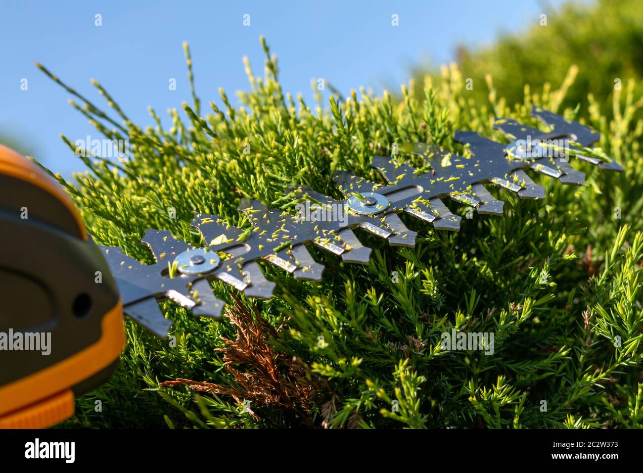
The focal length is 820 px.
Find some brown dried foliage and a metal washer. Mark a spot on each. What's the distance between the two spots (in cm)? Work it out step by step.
Brown dried foliage: pixel (263, 368), depth ≈ 31.0 cm
Metal washer: pixel (197, 261), depth ≈ 28.7 cm
Offset across the image ≈ 4.7 cm
Depth offset = 31.0 - 28.7 = 2.3 cm
Total distance = √(offset across the image² + depth offset²) = √(4.7² + 2.3²) = 5.2 cm
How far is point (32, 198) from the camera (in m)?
0.248
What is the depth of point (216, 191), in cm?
37.0
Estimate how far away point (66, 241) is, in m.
0.253
